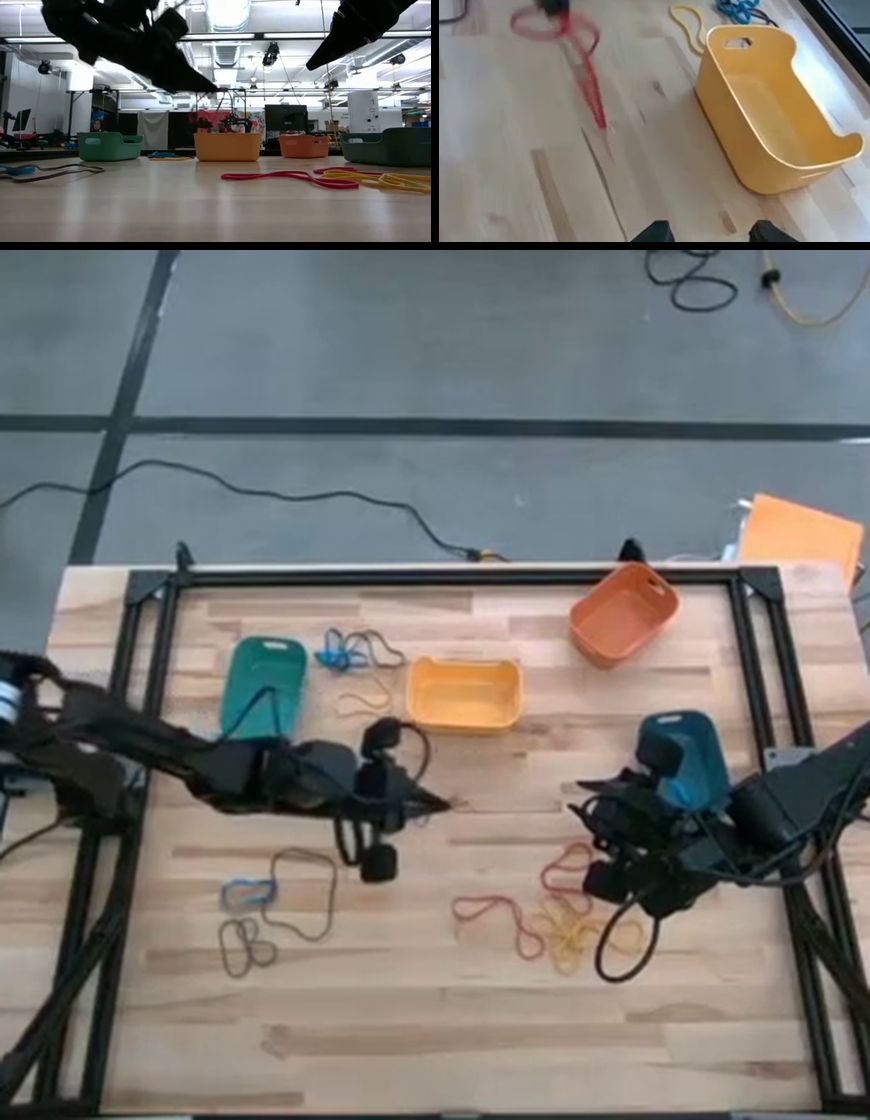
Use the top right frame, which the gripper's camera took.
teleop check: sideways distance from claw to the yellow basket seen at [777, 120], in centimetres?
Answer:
Right 8.5 cm
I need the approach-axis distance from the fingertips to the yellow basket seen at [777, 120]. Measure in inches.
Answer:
Roughly 10.9 in
